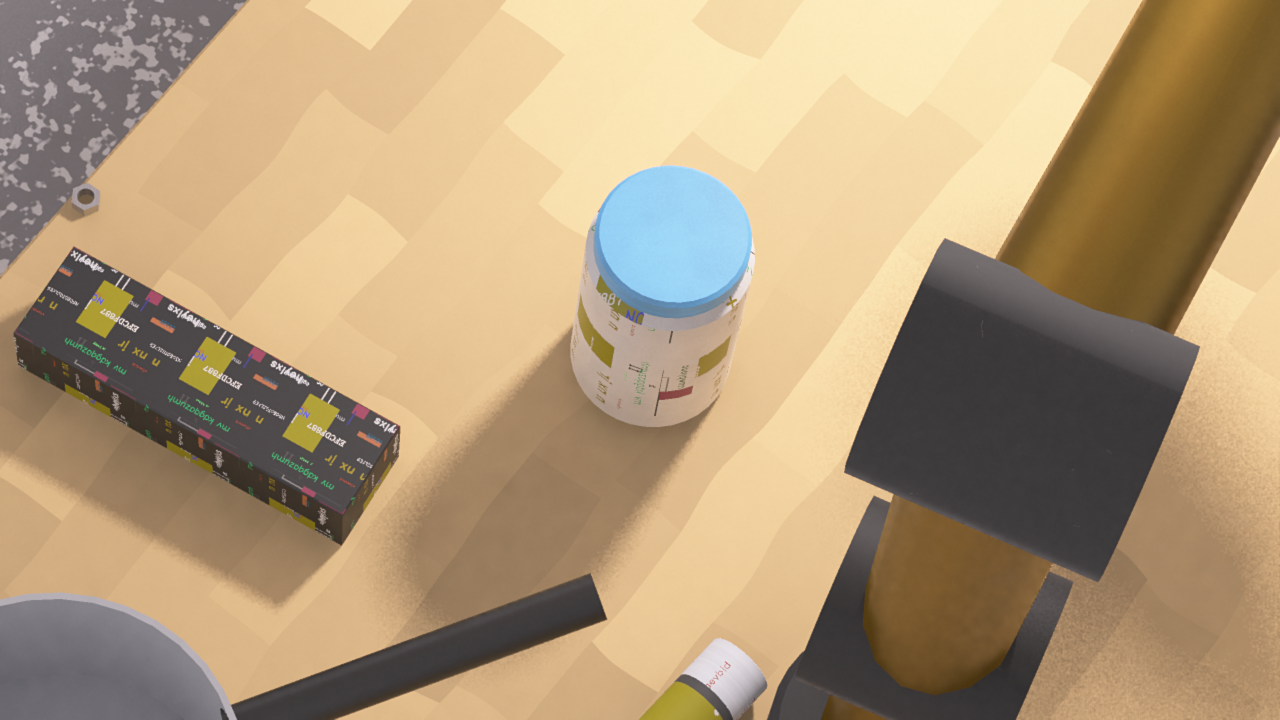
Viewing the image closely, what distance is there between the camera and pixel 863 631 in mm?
1724

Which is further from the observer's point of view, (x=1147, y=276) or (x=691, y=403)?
(x=691, y=403)

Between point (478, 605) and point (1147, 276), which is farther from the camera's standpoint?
point (478, 605)

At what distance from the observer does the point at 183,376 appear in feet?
6.318

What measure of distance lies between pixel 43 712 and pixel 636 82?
43.1cm

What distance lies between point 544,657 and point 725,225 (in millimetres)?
223

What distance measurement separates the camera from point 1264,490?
1987mm

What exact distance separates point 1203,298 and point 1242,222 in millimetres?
47

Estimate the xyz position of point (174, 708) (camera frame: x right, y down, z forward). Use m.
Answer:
(-0.212, 0.159, 1.893)

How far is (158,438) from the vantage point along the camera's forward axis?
1946 millimetres

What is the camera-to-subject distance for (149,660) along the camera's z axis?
1.859 meters

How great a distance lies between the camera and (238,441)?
1.915m

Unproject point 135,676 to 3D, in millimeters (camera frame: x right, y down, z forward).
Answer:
(-229, 144, 1886)

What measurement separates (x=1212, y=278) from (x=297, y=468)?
0.462 metres

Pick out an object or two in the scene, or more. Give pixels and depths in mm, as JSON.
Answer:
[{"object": "battery", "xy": [711, 687], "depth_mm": 1891}, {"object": "box", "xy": [207, 395], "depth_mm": 1923}]

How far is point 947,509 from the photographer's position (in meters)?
1.371

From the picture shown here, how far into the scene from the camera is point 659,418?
6.432 feet
